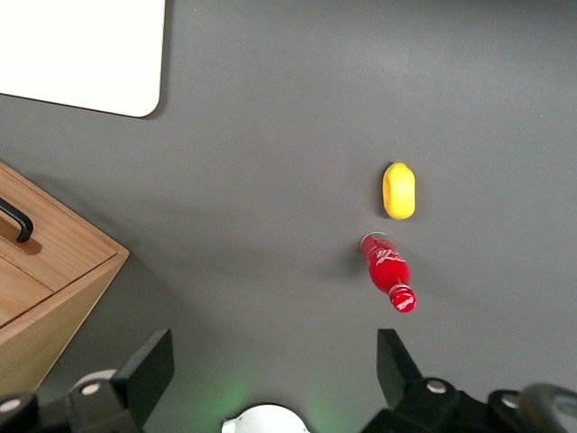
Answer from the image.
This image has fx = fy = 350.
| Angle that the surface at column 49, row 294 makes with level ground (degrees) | 89 |
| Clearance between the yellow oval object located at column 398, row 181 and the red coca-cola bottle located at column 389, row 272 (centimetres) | 3.2 |
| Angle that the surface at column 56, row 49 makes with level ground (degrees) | 0 |
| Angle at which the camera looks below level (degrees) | 75 |
